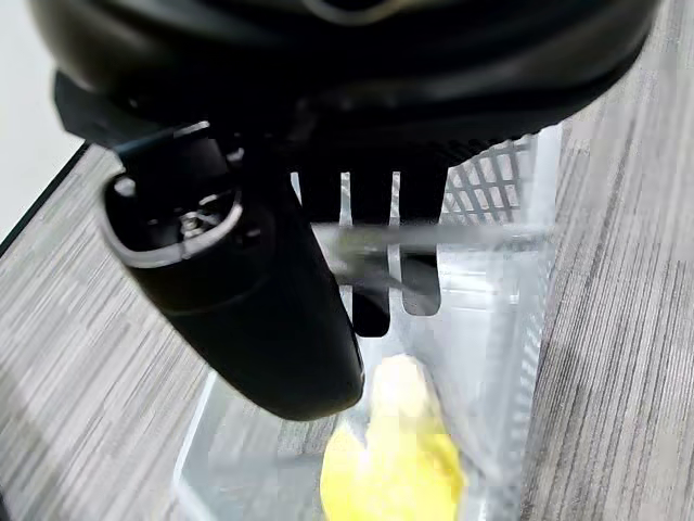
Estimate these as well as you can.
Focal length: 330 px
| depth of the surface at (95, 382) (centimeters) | 96.3 |
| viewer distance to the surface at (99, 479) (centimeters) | 79.0 |
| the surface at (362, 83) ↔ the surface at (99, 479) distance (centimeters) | 109.8 |
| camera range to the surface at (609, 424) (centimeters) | 48.7 |
